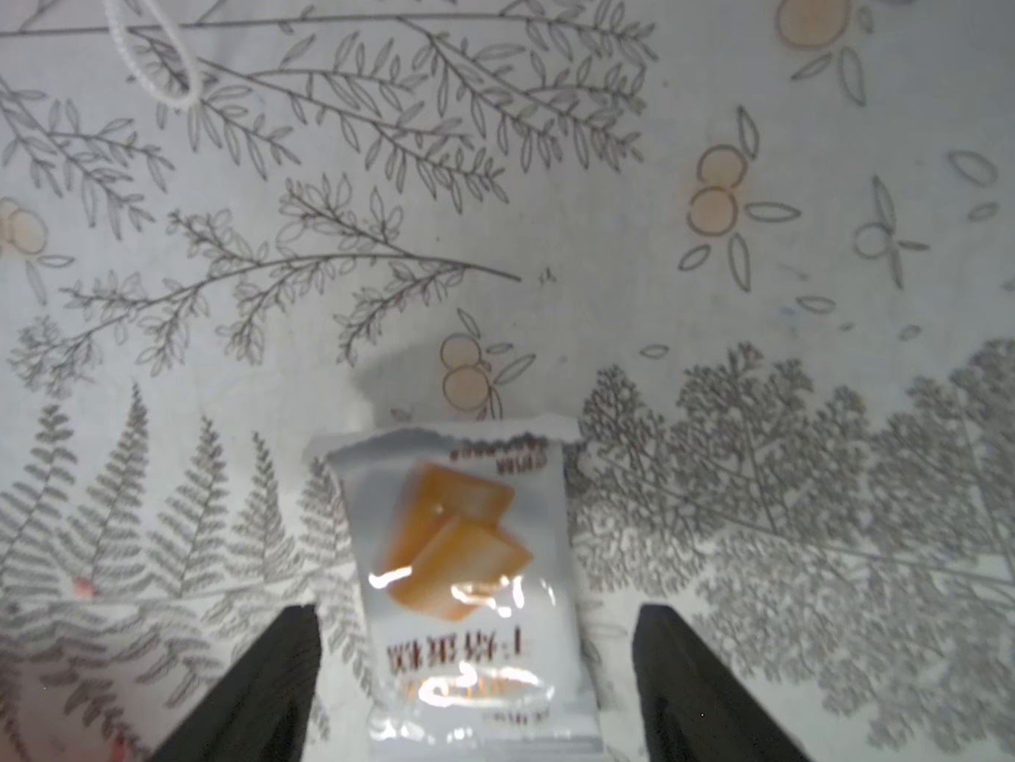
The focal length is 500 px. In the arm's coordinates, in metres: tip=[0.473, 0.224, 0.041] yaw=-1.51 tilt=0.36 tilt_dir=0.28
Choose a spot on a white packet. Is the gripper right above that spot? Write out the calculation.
White packet: pixel (456, 492)
Going straight down, the gripper lands at: (481, 610)
Error right in the picture: about -0.005 m
Error up in the picture: about 0.025 m
Picture right, in the arm's axes = (cos(yaw), sin(yaw)) = (cos(-1.51), sin(-1.51)) = (0.061, -0.998)
Picture up, in the arm's axes = (-sin(yaw), cos(yaw)) = (0.998, 0.061)
Move = error right * picture right + error up * picture up = -0.005 * (0.061, -0.998) + 0.025 * (0.998, 0.061) = (0.025, 0.007) m
Target = tip + move = (0.473, 0.224) + (0.025, 0.007) = (0.498, 0.231) m
Distance to move = sqrt(0.025^2 + 0.007^2) = 0.026 m
Lined up (within 0.02 m)? 0.026 >= 0.02, so no
